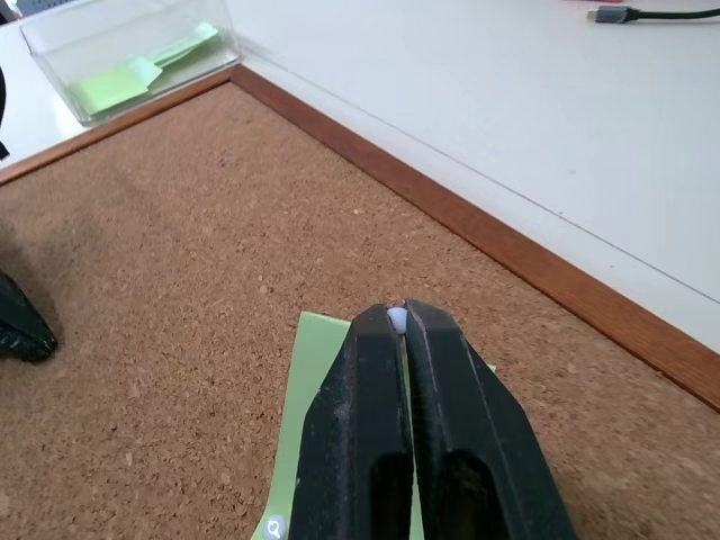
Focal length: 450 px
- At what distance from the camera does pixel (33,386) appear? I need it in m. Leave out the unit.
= 0.173
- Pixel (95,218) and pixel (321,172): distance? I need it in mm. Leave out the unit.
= 127
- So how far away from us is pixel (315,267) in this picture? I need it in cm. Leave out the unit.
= 19.3
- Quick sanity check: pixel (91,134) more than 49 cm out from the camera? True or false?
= false
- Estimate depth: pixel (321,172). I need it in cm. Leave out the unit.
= 23.8
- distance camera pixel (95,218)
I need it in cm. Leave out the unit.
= 24.1
